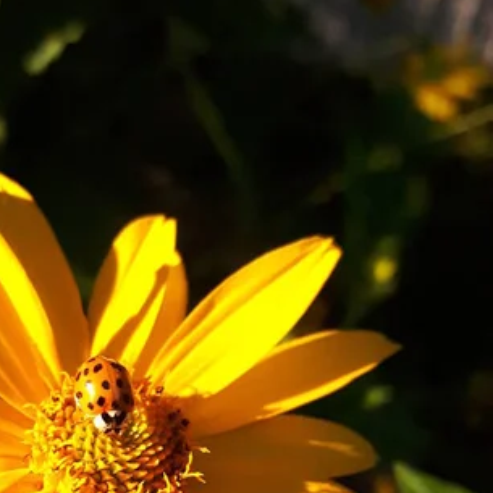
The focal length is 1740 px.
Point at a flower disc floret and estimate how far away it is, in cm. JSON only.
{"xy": [113, 459], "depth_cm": 16.4}
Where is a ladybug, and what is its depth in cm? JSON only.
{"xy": [104, 391], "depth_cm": 15.7}
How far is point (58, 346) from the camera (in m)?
0.171
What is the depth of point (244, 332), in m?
0.169
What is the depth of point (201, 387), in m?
0.170
